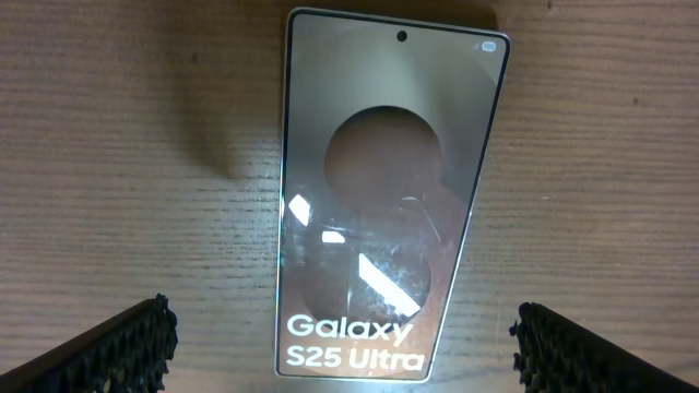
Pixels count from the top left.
**Is the phone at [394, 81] still farther away than 100 millimetres along the line the tool tip is pointing?**
No

**Relative to the gripper, is the phone on the left?**
No

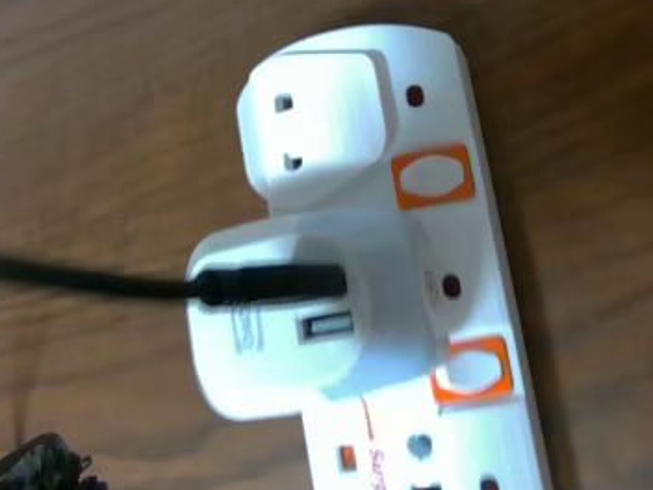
**Is the plug at [297, 353] still farther away than 25 millimetres along the line the tool tip is pointing?**
Yes

**Relative to the gripper, is the plug at [297, 353] on the left?**
Yes

